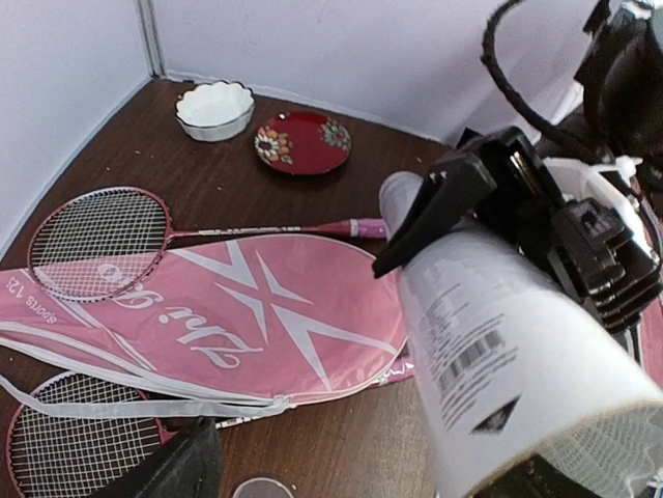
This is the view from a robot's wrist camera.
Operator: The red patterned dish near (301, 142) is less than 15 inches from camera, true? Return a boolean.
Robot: false
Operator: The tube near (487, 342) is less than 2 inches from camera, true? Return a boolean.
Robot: false
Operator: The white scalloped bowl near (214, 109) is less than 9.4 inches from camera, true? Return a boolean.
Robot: false
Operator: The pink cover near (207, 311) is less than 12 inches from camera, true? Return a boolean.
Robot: false
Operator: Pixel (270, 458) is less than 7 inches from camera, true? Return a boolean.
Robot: false
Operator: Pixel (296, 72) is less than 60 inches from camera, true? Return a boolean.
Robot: true
